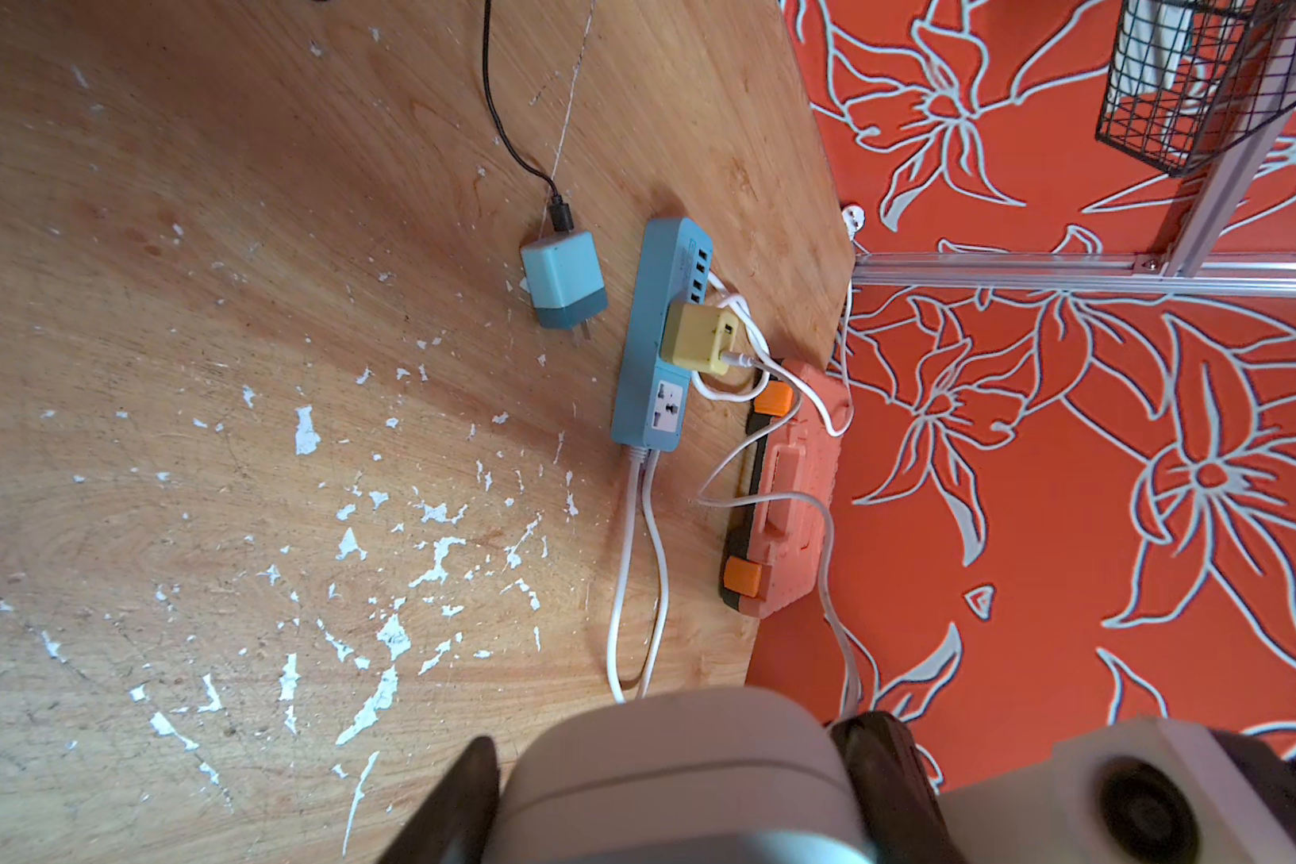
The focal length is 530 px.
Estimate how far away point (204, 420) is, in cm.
20.0
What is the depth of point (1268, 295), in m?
0.657
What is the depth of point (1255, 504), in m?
0.607
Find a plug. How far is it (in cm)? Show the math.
Location: (699, 328)
Edges: (665, 330), (731, 345)
Size in the image = √((731 − 665)² + (345 − 330)²) = 68 px
True size ≈ 4.9 cm
Depth = focal length × true size ÷ size in the image = 530 × 4.9 ÷ 68 = 38.2 cm
